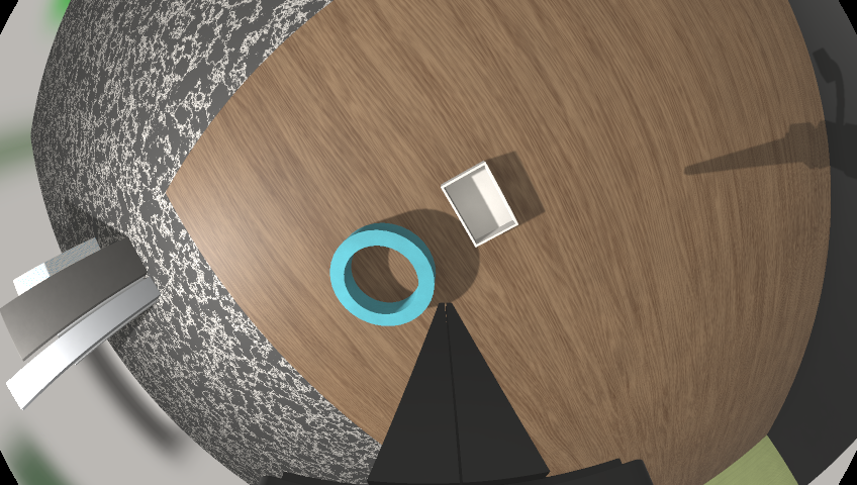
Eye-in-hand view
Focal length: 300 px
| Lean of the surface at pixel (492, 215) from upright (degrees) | 90 |
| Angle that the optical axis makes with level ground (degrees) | 70 |
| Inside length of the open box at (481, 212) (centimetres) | 6 |
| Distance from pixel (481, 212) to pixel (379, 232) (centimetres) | 10 |
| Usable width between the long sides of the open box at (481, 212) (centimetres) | 4 |
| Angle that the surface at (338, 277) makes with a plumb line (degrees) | 90 |
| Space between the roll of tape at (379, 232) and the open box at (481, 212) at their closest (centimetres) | 4 |
